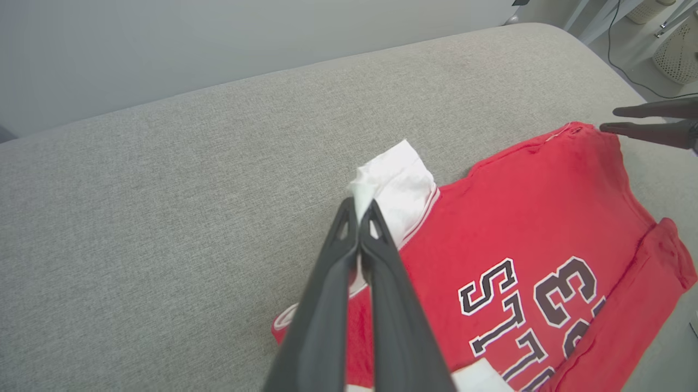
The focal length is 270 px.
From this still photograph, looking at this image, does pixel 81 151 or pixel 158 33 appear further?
pixel 158 33

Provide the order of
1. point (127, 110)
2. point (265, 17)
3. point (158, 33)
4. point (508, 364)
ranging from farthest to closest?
point (265, 17) > point (158, 33) > point (127, 110) > point (508, 364)

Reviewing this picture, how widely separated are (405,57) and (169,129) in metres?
0.317

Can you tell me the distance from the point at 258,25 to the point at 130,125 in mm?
305

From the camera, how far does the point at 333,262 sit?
0.240ft

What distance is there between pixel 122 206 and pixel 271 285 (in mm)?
142

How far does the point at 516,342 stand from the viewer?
219mm

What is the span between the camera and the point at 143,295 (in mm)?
189

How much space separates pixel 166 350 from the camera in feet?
0.580

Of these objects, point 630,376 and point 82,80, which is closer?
point 630,376

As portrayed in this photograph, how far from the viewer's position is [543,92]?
37.9cm

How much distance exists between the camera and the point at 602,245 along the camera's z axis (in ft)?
0.907

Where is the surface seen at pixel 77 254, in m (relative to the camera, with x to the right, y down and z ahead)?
(-0.208, 0.053, 0.194)

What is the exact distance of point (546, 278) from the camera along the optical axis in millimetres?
247

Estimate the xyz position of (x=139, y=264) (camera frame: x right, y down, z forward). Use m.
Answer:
(-0.159, 0.060, 0.197)

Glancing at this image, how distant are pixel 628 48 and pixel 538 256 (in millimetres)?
1705

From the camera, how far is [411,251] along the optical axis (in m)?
0.230

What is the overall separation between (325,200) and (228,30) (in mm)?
391

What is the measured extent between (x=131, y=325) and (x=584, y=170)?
47.4 centimetres

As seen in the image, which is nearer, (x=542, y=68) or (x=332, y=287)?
(x=332, y=287)

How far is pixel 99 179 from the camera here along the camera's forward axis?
0.224m

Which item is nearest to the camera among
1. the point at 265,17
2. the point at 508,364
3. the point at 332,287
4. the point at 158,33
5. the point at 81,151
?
the point at 332,287

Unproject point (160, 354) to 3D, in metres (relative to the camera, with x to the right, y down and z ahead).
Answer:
(-0.129, 0.116, 0.175)
